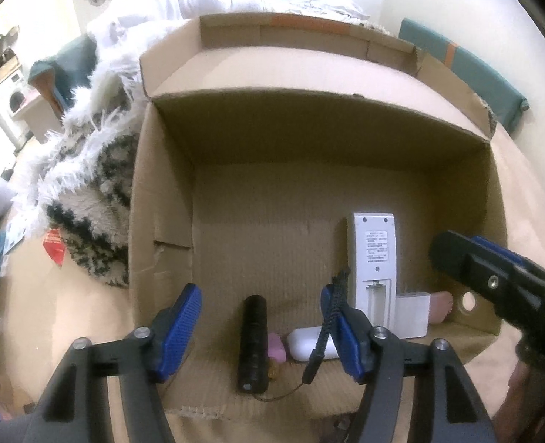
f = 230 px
(1) Ranking the shaggy white-and-black blanket at [90, 182] and the open cardboard box at [160, 212] by distance from the camera, which comes out farther?
A. the open cardboard box
B. the shaggy white-and-black blanket
Solution: B. the shaggy white-and-black blanket
(2) How far is the white remote at [373, 256] from where the picture was taken?
A. 89.0 cm
B. 194.3 cm
C. 40.7 cm
D. 18.7 cm
Solution: D. 18.7 cm
(3) Determine the distance from the open cardboard box at [160, 212] to the white earbud case at [310, 343].
A. 21.8 cm
B. 50.9 cm
C. 33.3 cm
D. 14.2 cm
Solution: D. 14.2 cm
(4) I'd like the distance from the camera to the black flashlight at [252, 343].
A. 29.5 cm
B. 62.8 cm
C. 13.8 cm
D. 6.5 cm
Solution: C. 13.8 cm
(5) What distance separates the white earbud case at [310, 343] from the camera?
A. 30.4 cm
B. 15.6 cm
Solution: B. 15.6 cm
(6) Of the white plug adapter at [411, 316] and the point at [382, 191], which has the smaller depth?
A. the point at [382, 191]
B. the white plug adapter at [411, 316]
Solution: B. the white plug adapter at [411, 316]
(7) Am I right that the point at [253, 176] is closer to the camera than the point at [281, 364], or not?
A. No
B. Yes
Solution: A. No
